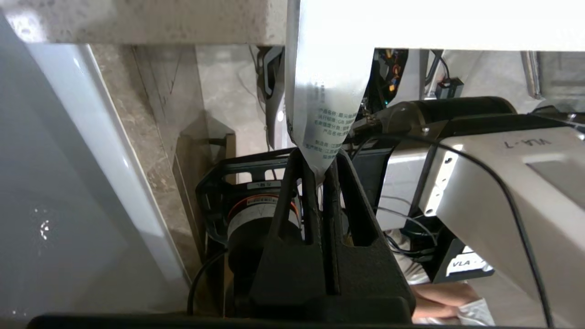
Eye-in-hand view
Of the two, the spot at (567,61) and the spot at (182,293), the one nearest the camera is the spot at (182,293).
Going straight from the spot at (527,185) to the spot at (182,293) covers 109.7 centimeters.
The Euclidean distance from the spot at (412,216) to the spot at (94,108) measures 54.1 centimeters.
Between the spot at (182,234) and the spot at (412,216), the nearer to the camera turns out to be the spot at (412,216).
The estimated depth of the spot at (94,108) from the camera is 49.4 centimeters.
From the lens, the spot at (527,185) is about 31.4 centimeters away.
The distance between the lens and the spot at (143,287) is 107.6 centimeters.
